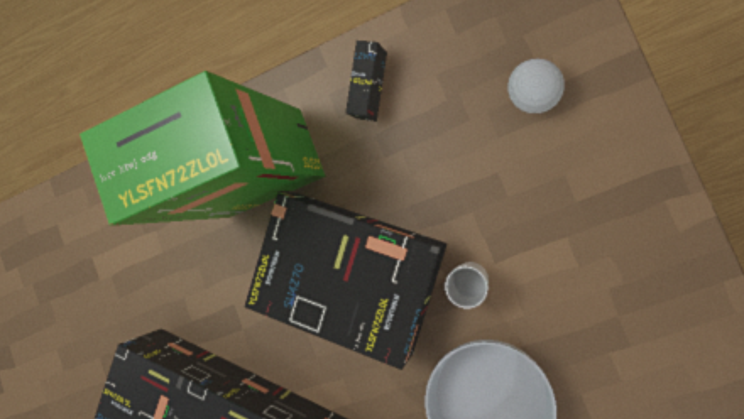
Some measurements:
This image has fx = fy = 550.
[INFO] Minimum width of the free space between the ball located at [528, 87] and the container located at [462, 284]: 130 mm
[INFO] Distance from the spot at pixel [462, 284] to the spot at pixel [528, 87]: 170 mm
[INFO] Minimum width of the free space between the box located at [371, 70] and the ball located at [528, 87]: 109 mm
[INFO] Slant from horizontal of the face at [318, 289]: 0°
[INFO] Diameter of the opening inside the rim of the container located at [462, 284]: 30 mm
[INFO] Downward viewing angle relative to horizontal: 75°
